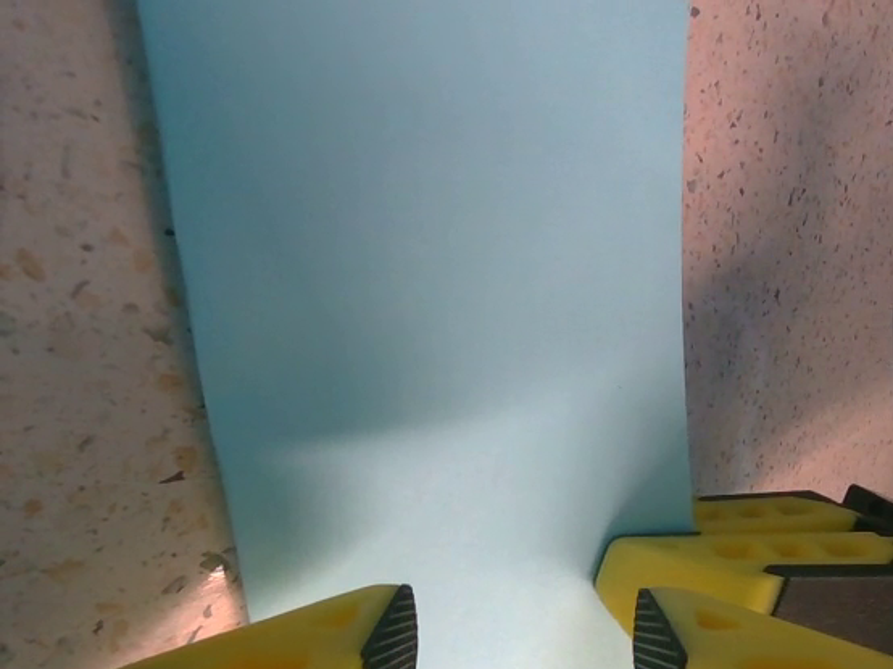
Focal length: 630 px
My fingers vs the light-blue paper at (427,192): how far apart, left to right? 17 millimetres to the left
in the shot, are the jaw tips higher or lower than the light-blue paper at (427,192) lower
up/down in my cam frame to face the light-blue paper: up
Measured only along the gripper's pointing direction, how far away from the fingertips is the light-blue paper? 42 millimetres
